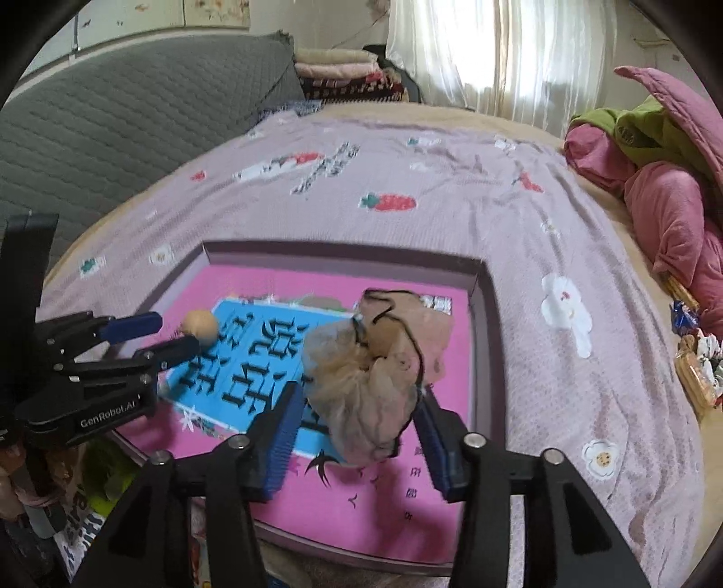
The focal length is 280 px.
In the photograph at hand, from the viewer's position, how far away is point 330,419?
0.397ft

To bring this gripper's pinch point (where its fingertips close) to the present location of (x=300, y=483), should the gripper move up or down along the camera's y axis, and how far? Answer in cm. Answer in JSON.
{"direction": "down", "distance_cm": 5.7}

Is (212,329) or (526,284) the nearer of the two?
(212,329)

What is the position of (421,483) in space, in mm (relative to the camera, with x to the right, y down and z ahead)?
(34, 90, 128)

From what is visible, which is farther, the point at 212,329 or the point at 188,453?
the point at 212,329

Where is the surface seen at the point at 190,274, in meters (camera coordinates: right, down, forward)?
(-0.190, -0.047, 0.268)

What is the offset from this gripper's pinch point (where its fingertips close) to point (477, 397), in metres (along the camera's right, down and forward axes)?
(0.074, 0.014, 0.030)

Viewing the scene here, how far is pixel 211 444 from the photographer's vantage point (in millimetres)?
149

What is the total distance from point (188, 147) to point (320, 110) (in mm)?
739

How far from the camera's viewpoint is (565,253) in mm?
267

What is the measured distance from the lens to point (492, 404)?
5.67 inches

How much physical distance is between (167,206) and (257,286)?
0.369 m

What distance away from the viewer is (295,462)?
0.143 m

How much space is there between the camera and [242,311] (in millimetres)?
234

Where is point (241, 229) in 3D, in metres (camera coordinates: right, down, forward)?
(-0.157, -0.115, 0.333)

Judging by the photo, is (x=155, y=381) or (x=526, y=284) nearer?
(x=155, y=381)

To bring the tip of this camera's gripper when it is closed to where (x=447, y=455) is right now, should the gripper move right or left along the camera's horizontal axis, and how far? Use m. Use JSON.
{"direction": "right", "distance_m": 0.025}

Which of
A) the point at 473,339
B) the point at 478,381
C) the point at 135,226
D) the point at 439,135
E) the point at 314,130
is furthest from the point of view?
the point at 314,130

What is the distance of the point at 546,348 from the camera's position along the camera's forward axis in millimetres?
186

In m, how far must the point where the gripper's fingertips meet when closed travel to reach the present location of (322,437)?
0.048

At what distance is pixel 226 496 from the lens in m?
0.053

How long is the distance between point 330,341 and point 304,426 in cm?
6.3

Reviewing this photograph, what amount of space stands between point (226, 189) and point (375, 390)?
472 mm

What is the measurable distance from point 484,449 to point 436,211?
1.078ft

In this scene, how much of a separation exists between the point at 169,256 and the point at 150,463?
1.091 feet

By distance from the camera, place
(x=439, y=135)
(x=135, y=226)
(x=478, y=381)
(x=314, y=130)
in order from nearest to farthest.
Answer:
(x=478, y=381) < (x=135, y=226) < (x=439, y=135) < (x=314, y=130)

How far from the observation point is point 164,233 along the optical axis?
34.0 cm
